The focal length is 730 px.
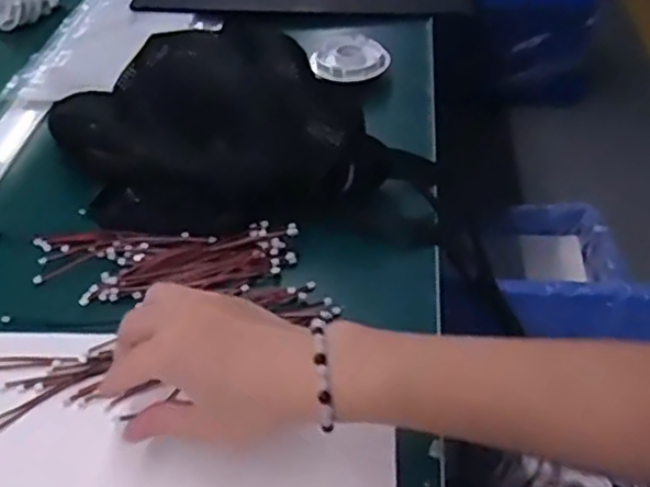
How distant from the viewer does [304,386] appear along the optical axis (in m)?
0.327

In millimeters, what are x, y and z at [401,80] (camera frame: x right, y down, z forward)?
(76, -163, 725)

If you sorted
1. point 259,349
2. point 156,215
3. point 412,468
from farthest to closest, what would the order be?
point 156,215
point 412,468
point 259,349

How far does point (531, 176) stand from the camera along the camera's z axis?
200.3cm

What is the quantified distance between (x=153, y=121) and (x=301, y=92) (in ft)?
0.394

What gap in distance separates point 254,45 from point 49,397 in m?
0.272

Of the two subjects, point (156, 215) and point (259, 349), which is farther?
point (156, 215)

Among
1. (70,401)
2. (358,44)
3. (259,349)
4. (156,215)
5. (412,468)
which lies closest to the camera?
(259,349)

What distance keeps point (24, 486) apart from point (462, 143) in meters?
1.648

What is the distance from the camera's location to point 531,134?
1.960 metres

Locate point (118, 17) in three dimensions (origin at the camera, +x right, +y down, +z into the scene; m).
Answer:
(-0.216, -0.236, 0.744)

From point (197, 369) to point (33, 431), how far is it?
0.416 feet

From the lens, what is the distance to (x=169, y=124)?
1.729 feet

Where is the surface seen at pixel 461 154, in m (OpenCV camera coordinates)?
(0.355, -0.234, 1.899)

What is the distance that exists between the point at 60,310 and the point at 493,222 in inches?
34.19

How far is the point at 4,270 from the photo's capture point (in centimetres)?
49.5

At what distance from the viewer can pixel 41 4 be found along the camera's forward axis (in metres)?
0.781

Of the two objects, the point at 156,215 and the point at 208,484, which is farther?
the point at 156,215

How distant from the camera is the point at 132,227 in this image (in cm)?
50.4

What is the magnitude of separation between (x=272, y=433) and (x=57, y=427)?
13.7 centimetres

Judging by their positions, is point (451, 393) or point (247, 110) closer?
point (451, 393)

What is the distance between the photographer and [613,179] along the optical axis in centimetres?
200.6

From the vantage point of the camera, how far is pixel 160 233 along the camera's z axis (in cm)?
49.9
